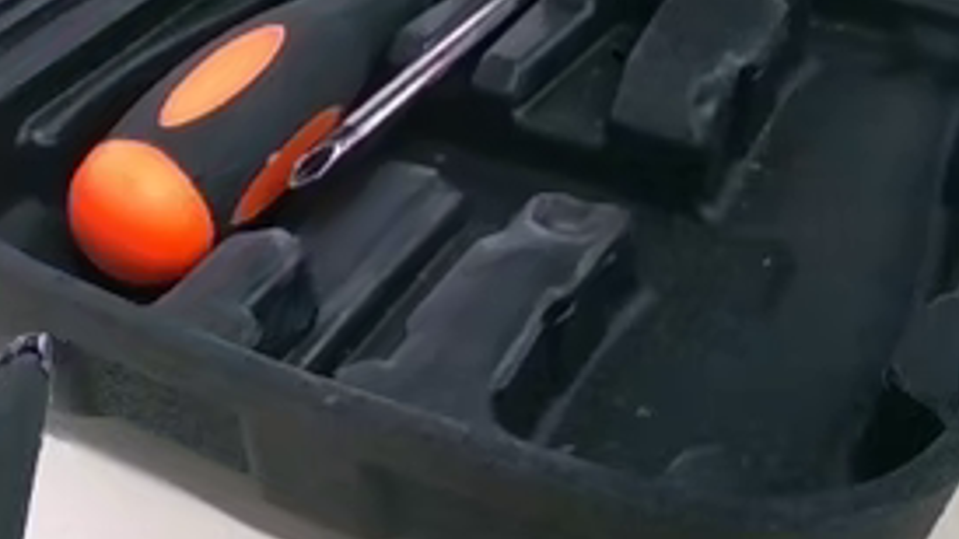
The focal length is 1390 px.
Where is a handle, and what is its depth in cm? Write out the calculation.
Location: (204, 152)
Edge pixels: (202, 53), (301, 152)
Apparent size = √((301 - 202)² + (152 - 53)²) = 140 px
Physical size ≈ 2.1 cm
Distance = focal length × physical size / apparent size = 1390 × 2.1 / 140 = 20.9 cm
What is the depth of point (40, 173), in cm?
19.7
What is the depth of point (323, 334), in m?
0.178
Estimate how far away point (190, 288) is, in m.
0.171
